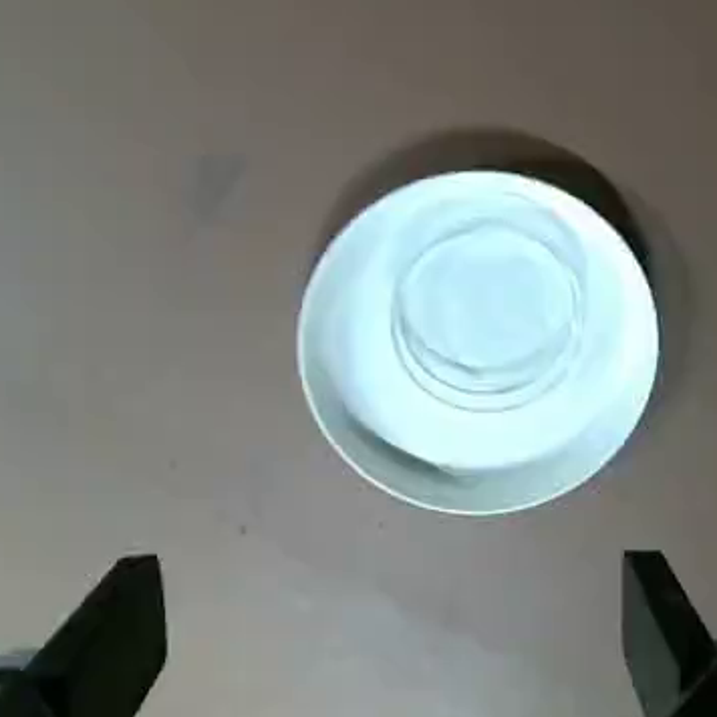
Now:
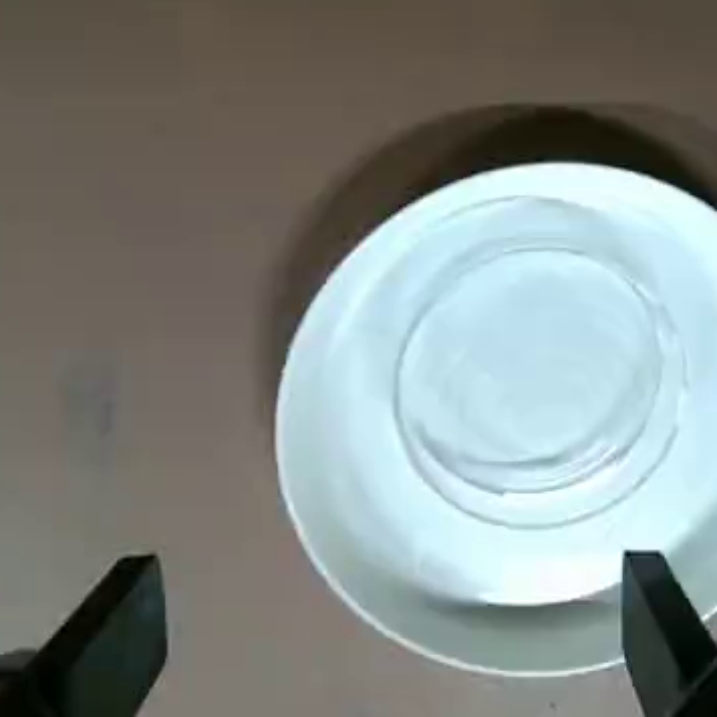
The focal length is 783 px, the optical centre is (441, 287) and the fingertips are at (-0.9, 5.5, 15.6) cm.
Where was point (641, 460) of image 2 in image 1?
[524, 395]
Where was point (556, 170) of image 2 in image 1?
[556, 193]
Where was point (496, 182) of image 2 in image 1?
[519, 183]
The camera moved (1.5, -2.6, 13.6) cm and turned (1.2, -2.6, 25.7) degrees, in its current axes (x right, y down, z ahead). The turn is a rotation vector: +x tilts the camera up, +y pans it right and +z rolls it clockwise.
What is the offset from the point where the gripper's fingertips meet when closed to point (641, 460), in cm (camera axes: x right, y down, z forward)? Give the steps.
In image 1: (524, 395)
Lens distortion: small
With the camera's turn undone = (524, 395) rotated by (-1.2, 2.6, -25.7) degrees = (602, 357)
Parallax in y = 357 - 460 = -103 px
Pixels from centre = 357 - 287 = 70 px
Depth = (focal length * move down - pixels from centre * move ahead) / parallax = (783 * (-2.6) - 70 * 13.6) / (-103) = (-2035.8 - 952) / (-103) = -2987.8 / (-103) = 29.0 cm
Right of the camera = (x - centre x) * depth / focal length = (641 - 441) * 29.0 / 783 = 7.4 cm
Down from the camera = (y - centre y) * depth / focal length = (460 - 287) * 29.0 / 783 = 6.4 cm
Offset = (right, down, depth) - fingertips = (7.4, 6.4, 29.0) - (-0.9, 5.5, 15.6) = (8.3, 0.9, 13.4) cm
Is that point where the fingertips would close? no
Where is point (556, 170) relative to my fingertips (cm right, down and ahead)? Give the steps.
In image 1: (556, 193)
Lens distortion: small, but the shift is too small to rely on once the turn is undone
Depth: about 24.7 cm
Right of the camera = (x - centre x) * depth / focal length = (556 - 441) * 24.7 / 783 = 3.6 cm
Down from the camera = (y - centre y) * depth / focal length = (170 - 287) * 24.7 / 783 = -3.7 cm
Offset = (right, down, depth) - fingertips = (3.6, -3.7, 24.7) - (-0.9, 5.5, 15.6) = (4.5, -9.2, 9.1) cm
Is that point where the fingertips would close? no
